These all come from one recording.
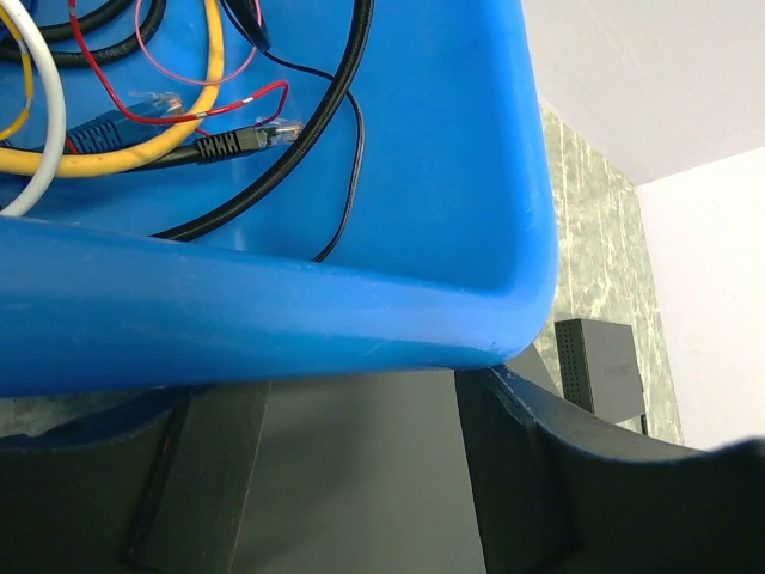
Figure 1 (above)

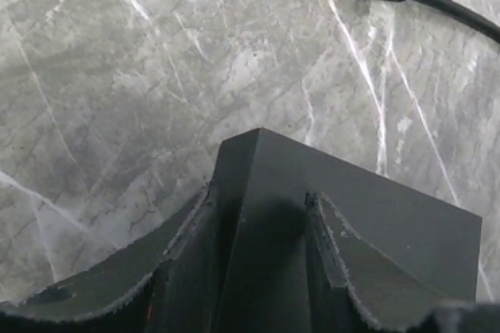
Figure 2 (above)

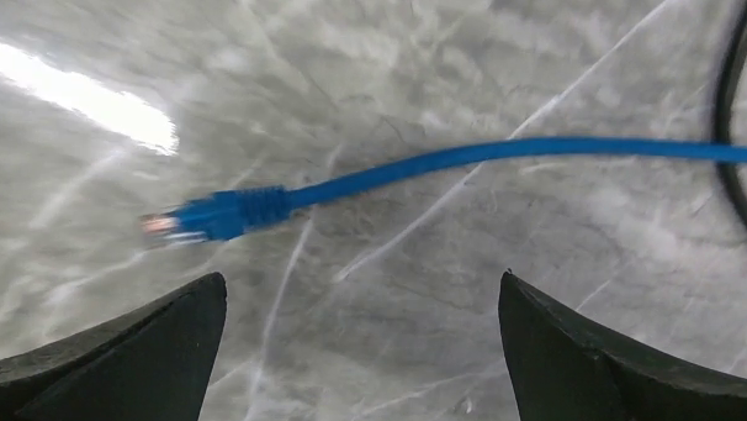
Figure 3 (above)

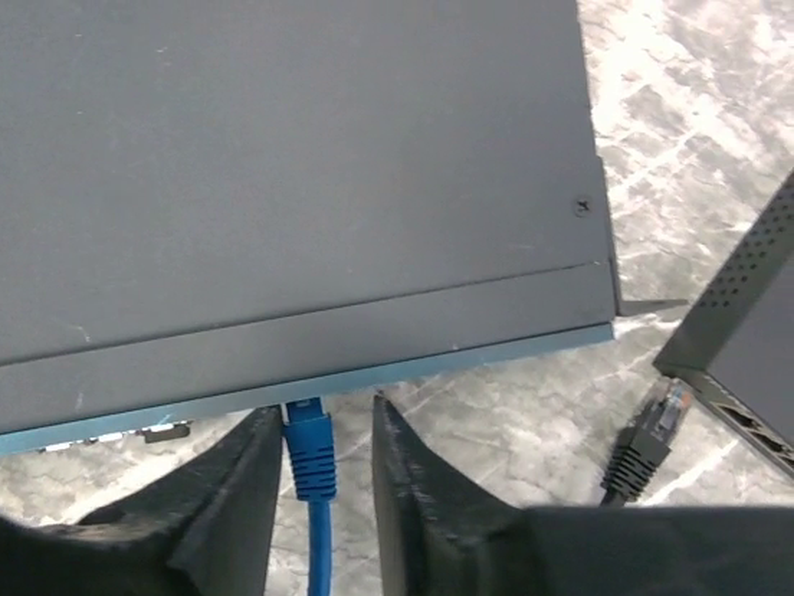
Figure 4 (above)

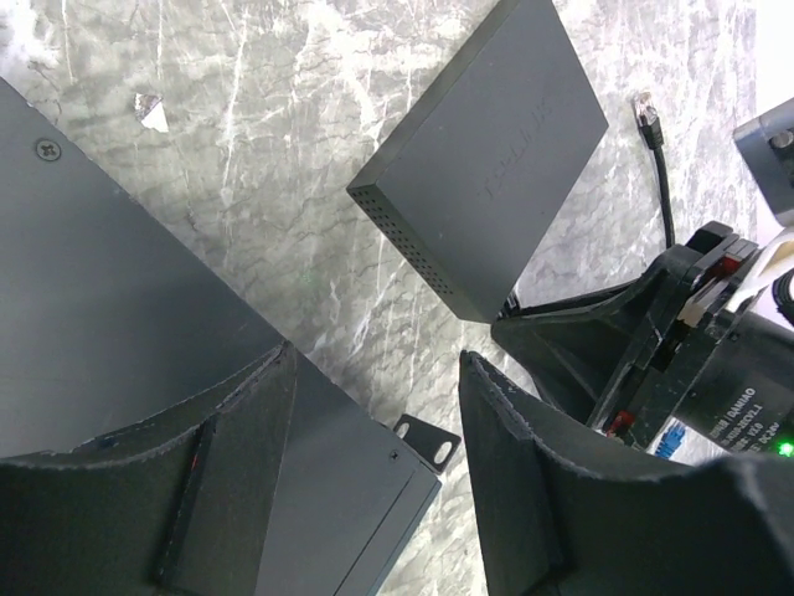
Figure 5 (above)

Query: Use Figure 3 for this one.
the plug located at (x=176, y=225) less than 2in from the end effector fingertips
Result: no
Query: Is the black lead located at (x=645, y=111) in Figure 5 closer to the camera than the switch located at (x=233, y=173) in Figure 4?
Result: no
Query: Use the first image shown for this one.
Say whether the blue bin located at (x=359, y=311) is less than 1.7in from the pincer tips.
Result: no
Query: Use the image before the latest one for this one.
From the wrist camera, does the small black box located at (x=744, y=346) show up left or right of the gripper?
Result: right
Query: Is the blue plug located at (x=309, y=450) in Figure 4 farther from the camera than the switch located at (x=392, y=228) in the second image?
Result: no
